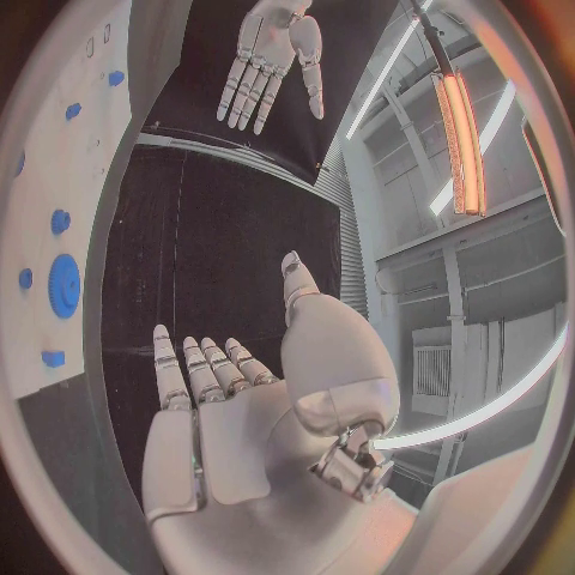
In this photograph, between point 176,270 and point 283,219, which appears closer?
point 176,270

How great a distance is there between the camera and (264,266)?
0.961 meters

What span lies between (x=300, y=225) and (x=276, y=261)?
0.287 metres

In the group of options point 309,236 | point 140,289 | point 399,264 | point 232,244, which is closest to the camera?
point 140,289

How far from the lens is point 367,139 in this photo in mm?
2287

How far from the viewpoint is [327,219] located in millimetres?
1233

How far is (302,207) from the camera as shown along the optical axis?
3.642ft

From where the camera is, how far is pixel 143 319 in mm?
606

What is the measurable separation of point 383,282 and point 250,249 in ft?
4.801

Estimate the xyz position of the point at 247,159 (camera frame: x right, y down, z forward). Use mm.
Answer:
(-226, -659, 913)

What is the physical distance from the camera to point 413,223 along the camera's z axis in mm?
1799

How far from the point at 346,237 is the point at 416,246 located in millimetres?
788

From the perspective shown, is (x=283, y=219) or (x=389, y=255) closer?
(x=283, y=219)

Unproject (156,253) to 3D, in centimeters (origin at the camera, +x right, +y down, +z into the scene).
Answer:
(-64.1, -13.6, 67.0)

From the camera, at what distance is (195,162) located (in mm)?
746

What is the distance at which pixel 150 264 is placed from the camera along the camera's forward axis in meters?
0.649

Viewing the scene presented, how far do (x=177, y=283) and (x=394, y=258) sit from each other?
1.997 m
